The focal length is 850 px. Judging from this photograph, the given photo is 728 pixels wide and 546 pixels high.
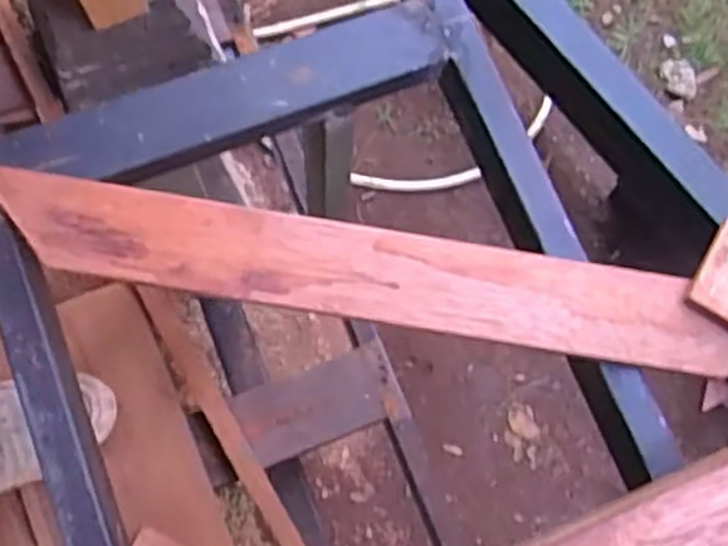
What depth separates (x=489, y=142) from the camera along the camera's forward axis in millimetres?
656

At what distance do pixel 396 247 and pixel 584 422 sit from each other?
3.767 feet

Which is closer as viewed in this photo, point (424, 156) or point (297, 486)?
point (297, 486)

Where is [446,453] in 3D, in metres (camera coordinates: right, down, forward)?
(0.161, 0.349, 1.654)

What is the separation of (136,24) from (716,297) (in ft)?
2.254

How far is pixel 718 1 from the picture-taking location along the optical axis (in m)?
1.840

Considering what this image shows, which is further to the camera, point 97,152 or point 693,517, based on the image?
point 97,152

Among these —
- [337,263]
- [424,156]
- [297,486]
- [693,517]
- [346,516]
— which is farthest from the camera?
[424,156]

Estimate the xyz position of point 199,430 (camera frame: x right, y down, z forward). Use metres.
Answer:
(-0.184, 0.176, 0.953)

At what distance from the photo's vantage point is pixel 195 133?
0.621m

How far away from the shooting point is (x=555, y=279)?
58.5 cm

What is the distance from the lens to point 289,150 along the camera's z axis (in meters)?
1.079

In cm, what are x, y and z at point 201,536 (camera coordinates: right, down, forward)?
(-17.1, 27.8, 90.2)

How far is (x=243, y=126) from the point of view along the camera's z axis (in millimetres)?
626

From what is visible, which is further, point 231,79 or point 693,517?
point 231,79

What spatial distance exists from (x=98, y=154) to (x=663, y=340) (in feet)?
1.367

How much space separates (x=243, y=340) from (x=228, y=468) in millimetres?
182

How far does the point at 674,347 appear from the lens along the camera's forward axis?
22.52 inches

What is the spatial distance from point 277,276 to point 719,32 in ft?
5.138

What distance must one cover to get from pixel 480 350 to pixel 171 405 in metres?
0.876

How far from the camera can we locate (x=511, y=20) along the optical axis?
1618 millimetres

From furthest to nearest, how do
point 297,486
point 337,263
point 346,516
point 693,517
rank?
1. point 346,516
2. point 297,486
3. point 337,263
4. point 693,517

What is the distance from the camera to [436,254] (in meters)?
0.588
